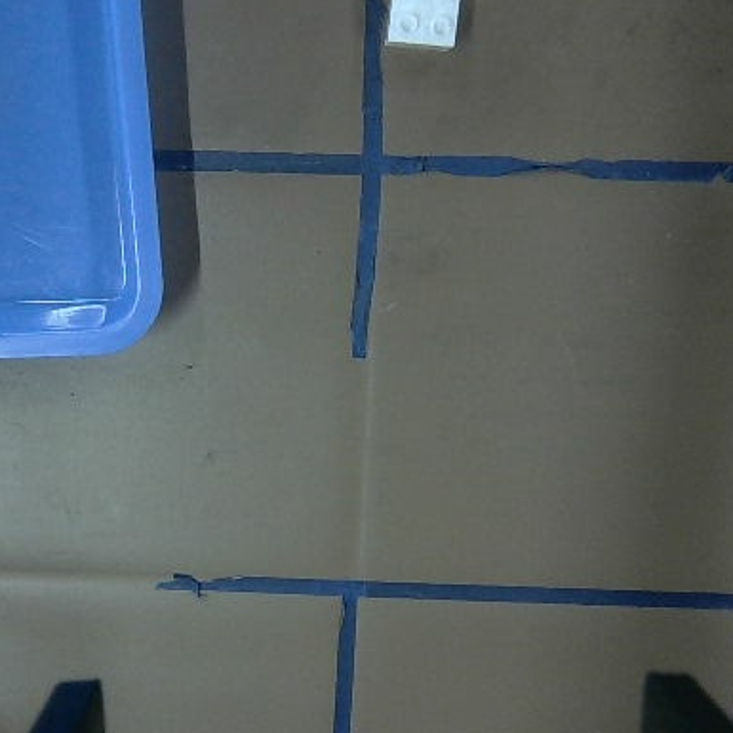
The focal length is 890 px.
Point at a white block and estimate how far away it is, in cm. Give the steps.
Position in the image: (423, 16)
Edges: (392, 6), (458, 13)
Size in the image = sqrt((458 - 392)^2 + (13 - 6)^2) = 66 px
Real size: about 3.1 cm
Depth = focal length * real size / size in the image = 890 * 3.1 / 66 = 41.8 cm
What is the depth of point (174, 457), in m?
0.500
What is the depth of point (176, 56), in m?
0.444
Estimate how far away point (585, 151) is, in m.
0.450
